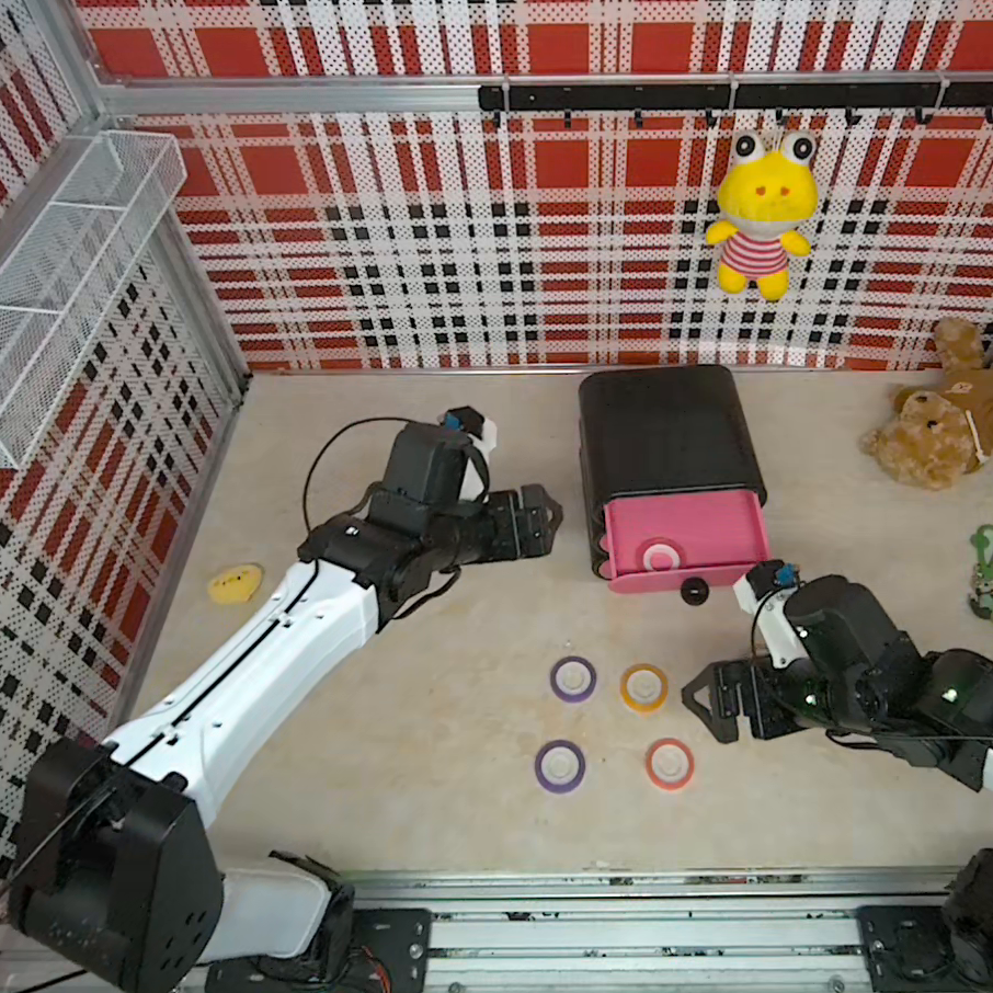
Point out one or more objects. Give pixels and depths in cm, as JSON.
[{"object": "black hook rail", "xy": [497, 101], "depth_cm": 90.3}, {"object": "green keychain toy", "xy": [990, 537], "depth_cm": 105.0}]
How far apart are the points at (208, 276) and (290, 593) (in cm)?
77.1
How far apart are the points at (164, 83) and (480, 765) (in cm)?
84.0
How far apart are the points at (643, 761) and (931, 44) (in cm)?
85.2
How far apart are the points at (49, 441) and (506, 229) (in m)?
0.60
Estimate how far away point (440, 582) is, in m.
0.72
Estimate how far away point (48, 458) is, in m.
0.86
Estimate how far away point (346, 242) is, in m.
1.11
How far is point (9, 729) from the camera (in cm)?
79.1
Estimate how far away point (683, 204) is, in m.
1.07
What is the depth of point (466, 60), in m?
0.91
